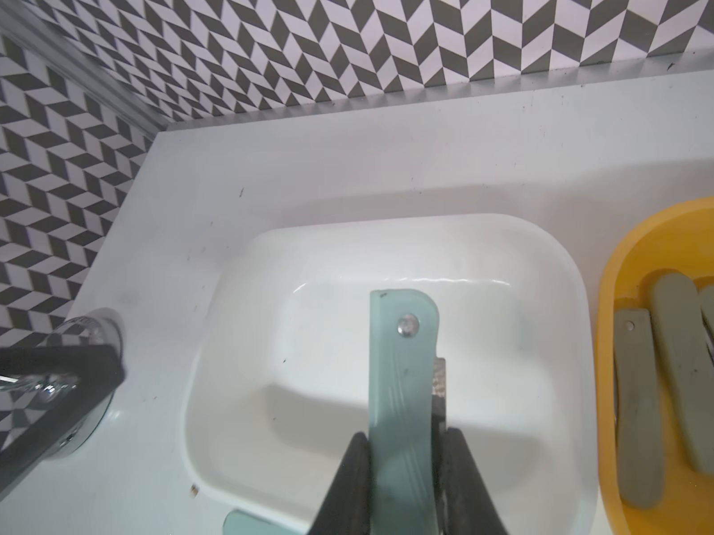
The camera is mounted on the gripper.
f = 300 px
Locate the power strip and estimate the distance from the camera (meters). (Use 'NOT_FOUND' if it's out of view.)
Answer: NOT_FOUND
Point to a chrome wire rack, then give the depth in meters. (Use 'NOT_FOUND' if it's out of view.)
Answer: NOT_FOUND
